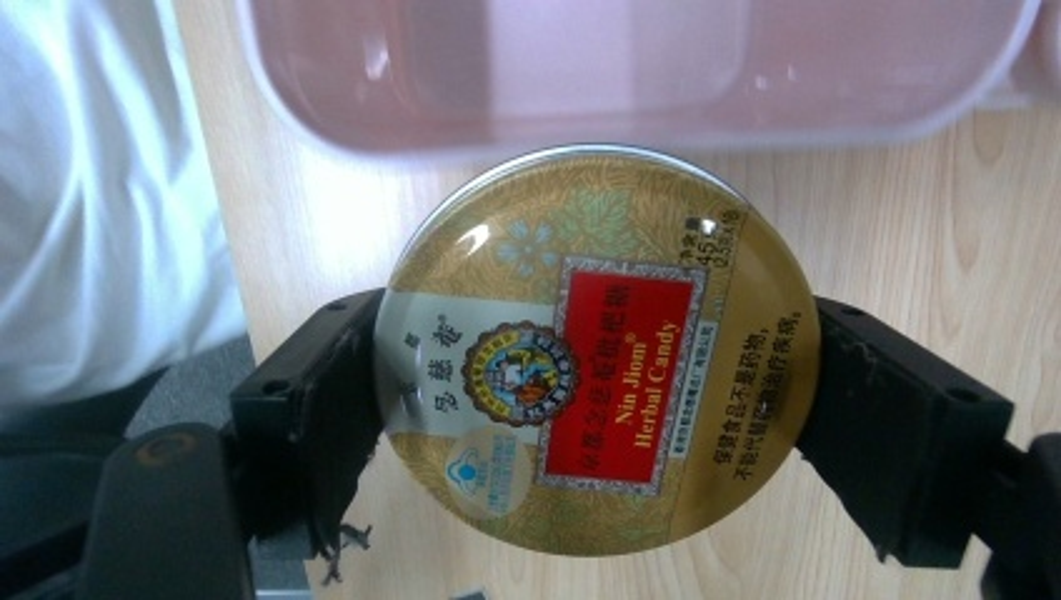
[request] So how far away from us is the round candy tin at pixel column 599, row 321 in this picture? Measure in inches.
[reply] 3.1 in
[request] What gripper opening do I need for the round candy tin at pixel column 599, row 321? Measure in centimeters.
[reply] 6.6 cm
